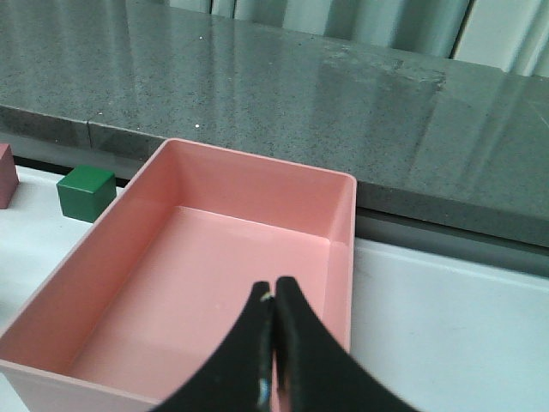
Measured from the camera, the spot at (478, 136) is 25.7 in away.
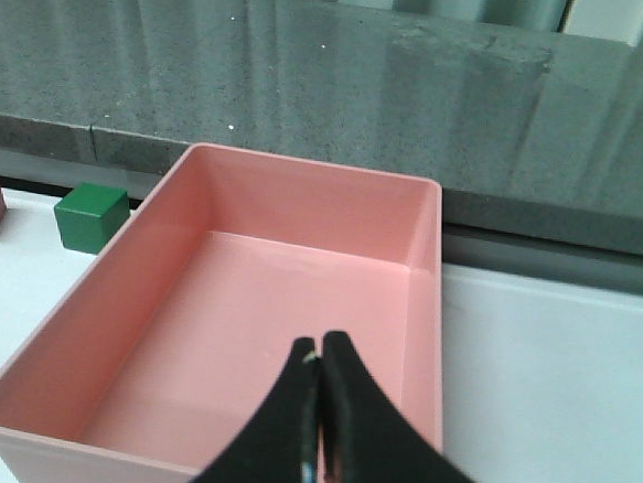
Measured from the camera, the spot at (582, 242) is 19.7 in away.
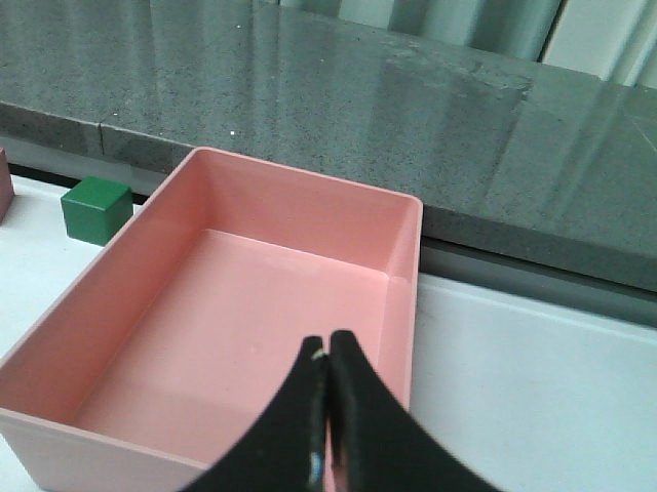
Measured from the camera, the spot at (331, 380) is 3.6 in away.
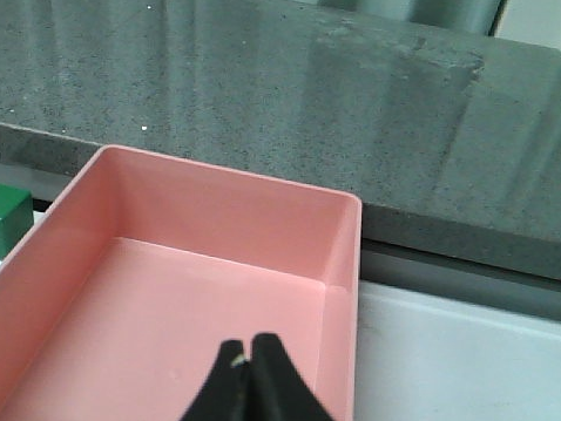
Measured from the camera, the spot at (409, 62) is 33.1 in away.
